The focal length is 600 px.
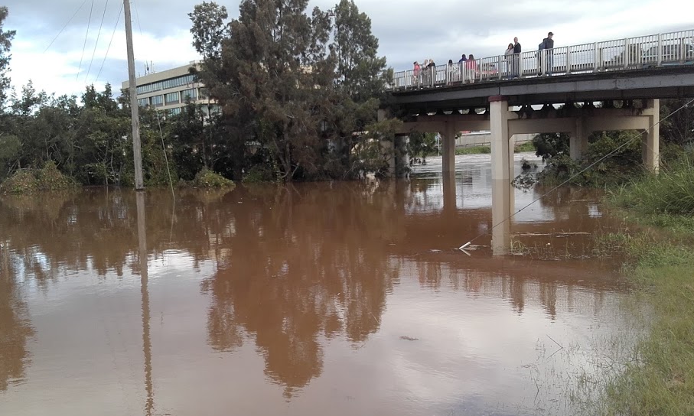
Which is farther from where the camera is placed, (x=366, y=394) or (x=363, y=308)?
(x=363, y=308)

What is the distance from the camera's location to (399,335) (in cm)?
642

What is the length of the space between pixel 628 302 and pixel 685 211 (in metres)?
6.37

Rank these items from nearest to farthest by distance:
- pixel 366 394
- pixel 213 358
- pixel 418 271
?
pixel 366 394 < pixel 213 358 < pixel 418 271

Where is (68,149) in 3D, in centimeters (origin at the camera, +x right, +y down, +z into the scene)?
(-1494, -314, 3191)

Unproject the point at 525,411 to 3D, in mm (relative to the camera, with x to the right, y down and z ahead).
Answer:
(1344, 1537, 4542)

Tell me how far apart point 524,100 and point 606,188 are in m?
6.49

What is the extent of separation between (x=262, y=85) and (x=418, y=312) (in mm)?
22715

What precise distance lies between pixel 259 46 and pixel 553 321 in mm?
23834

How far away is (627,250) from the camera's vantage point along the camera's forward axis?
32.4 ft

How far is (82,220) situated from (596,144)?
2115cm

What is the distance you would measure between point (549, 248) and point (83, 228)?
11817 mm

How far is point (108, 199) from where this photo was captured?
25065 mm

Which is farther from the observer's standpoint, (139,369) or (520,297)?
(520,297)

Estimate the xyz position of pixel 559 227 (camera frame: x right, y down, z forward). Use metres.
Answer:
(4.65, 0.43, 13.18)

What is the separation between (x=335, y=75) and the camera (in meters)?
30.4

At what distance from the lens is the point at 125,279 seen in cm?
961

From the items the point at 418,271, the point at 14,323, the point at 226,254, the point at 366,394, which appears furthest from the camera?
the point at 226,254

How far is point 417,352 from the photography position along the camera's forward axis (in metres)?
5.89

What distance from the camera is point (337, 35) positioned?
31.3 metres

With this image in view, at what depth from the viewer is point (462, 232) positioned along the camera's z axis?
13217 millimetres

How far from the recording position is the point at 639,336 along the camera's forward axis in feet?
19.0

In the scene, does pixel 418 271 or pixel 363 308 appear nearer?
pixel 363 308
